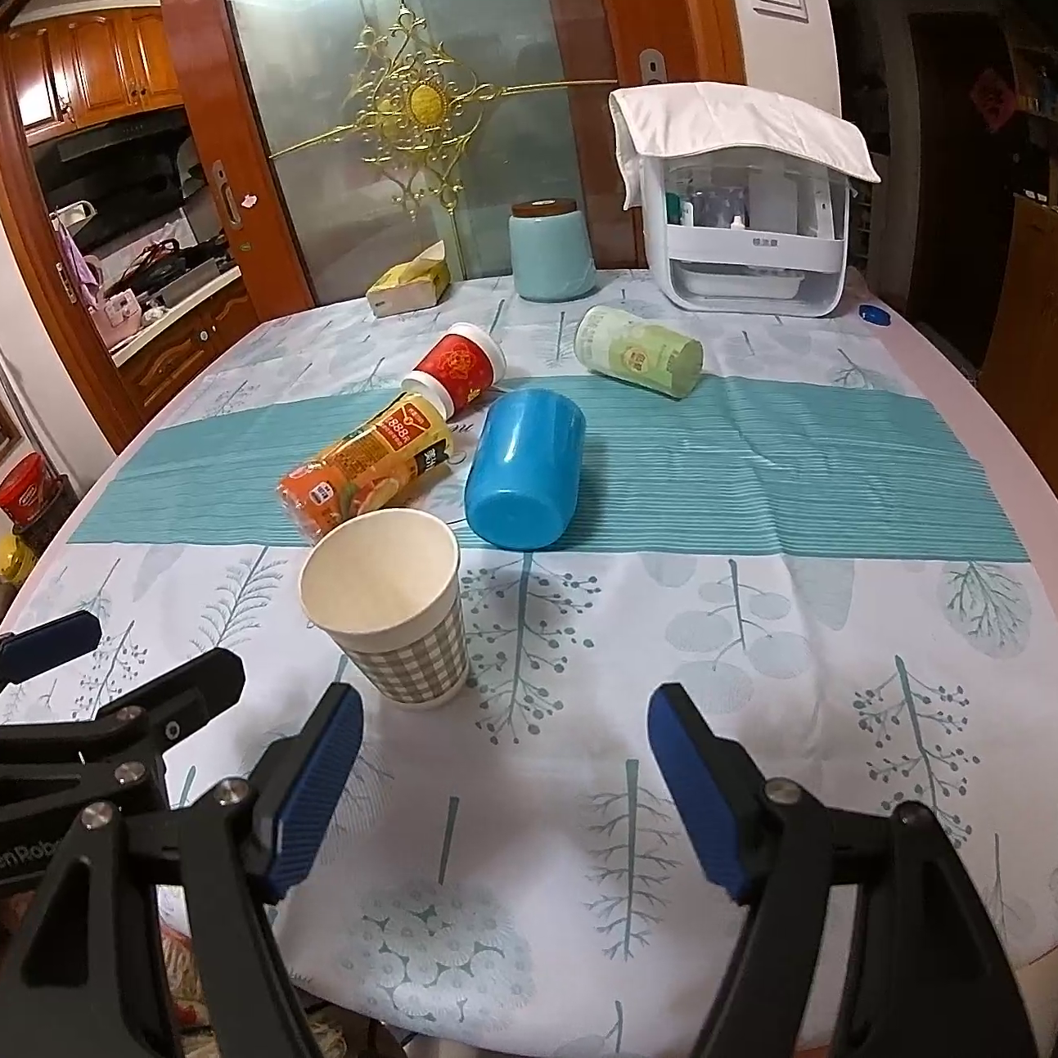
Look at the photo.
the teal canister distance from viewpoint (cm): 53.3
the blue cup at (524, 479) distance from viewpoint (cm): 28.2
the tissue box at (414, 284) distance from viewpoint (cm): 63.5
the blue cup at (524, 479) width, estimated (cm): 6.6
